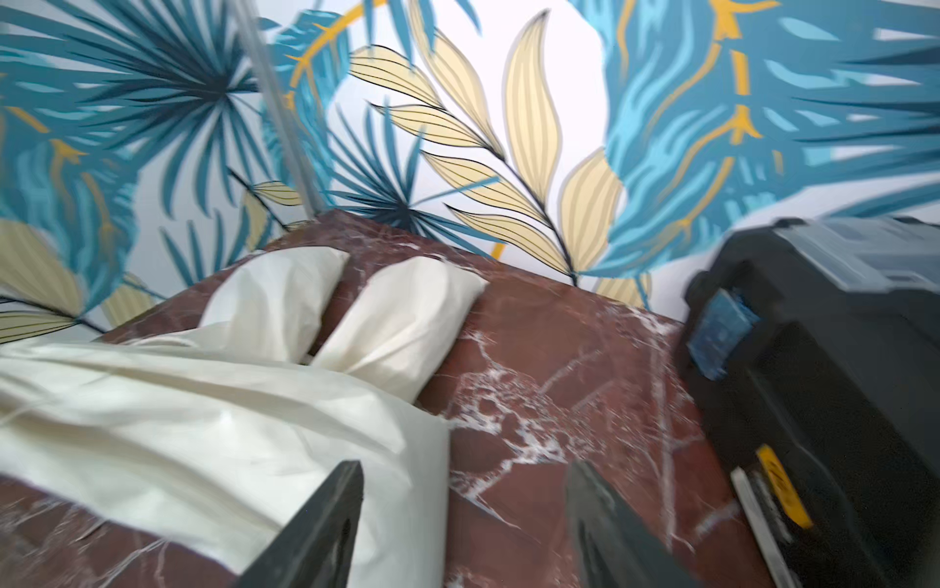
the small orange-yellow badge offset above or below gripper aim (wrist camera) (cm; positive means up)	-14.5
the black toolbox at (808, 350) left/right from fingers (cm; positive means right)	23.7
the small orange-yellow badge left or right of hand	right
